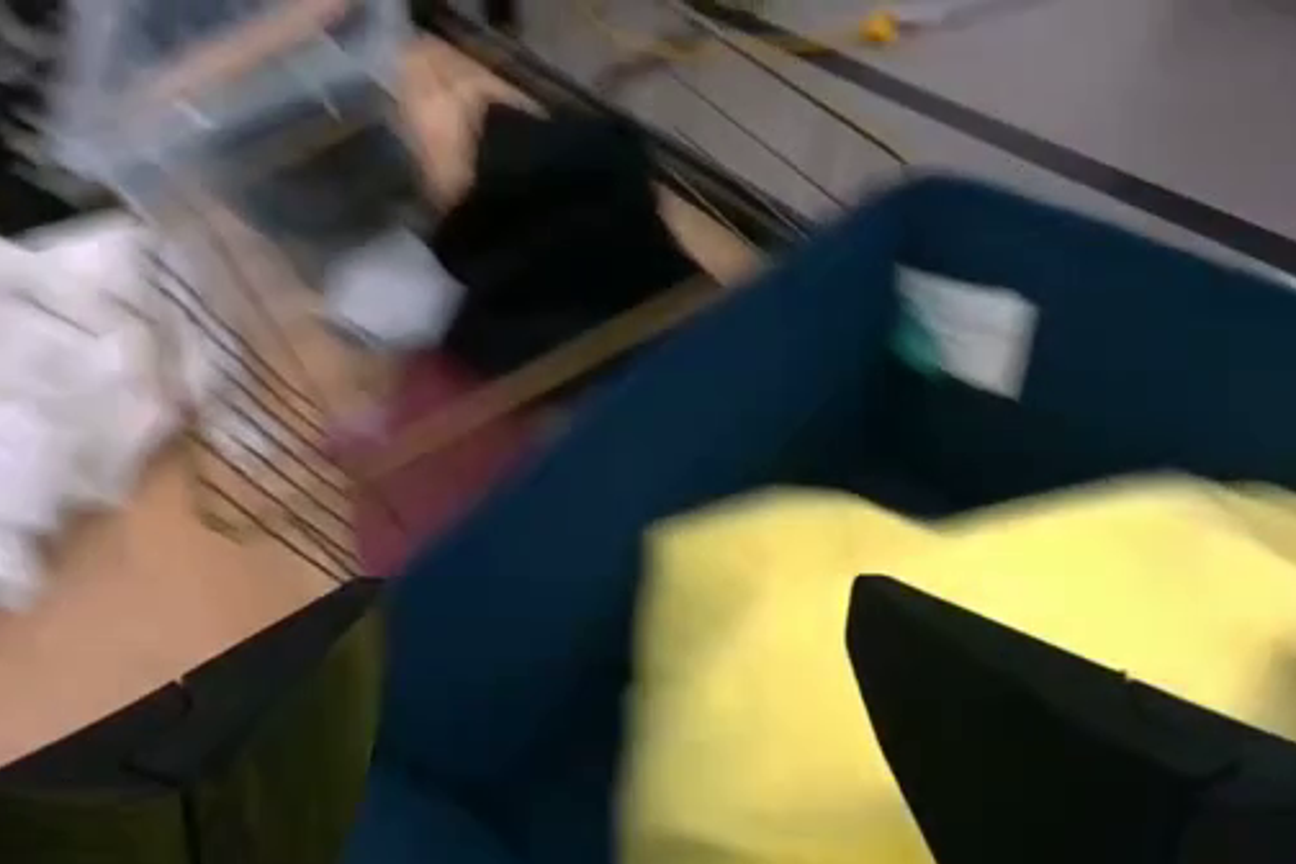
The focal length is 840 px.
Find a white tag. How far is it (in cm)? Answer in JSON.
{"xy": [978, 320], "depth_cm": 28.8}
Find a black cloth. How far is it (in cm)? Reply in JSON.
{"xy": [556, 243], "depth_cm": 32.5}
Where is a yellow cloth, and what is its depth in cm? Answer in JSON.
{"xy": [744, 811], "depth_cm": 21.7}
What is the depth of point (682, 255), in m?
0.356
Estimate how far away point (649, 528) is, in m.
0.298
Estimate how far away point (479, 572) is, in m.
0.259
